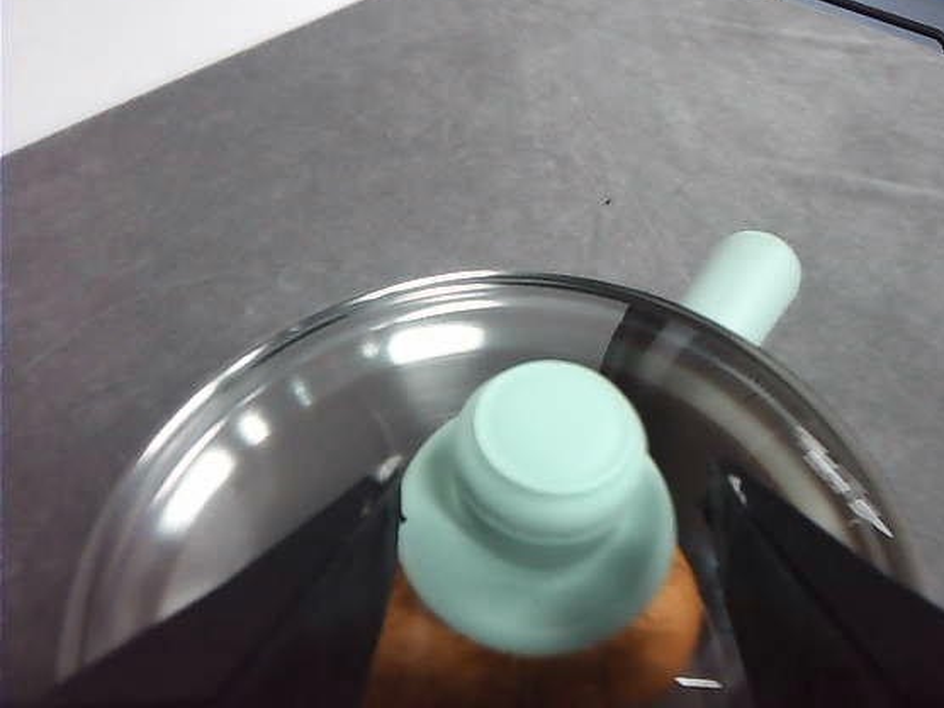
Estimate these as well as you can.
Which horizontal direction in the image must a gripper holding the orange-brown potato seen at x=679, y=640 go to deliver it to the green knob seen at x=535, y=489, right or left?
left
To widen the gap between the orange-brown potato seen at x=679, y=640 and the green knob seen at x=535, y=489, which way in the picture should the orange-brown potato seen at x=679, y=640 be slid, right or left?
right
